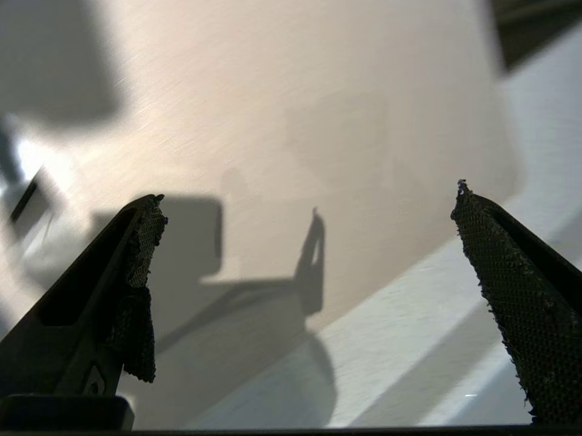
Operator: i need the depth for point (465, 361)
Roughly is fine.
Robot: 31 cm
Operator: camera to point (245, 377) distance pls
Roughly is fine.
Robot: 24 cm
Operator: What's the range from the camera to point (187, 229)? Roughly is fine.
Robot: 21 cm
Operator: Is point (467, 361) nearer to the point the photo was taken from than point (269, 231)? (Y/N)
Robot: N
